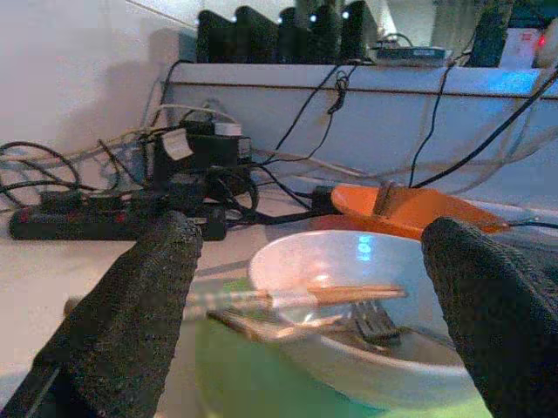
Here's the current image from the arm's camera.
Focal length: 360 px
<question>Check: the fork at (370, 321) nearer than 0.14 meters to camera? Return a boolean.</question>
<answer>false</answer>
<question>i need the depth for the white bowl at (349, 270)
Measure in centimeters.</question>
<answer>25.5 centimeters</answer>
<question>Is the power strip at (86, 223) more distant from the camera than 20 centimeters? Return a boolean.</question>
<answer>true</answer>
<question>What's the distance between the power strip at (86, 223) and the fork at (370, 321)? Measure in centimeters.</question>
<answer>33.7 centimeters</answer>
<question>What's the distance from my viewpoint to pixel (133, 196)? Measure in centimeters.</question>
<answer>42.6 centimeters</answer>
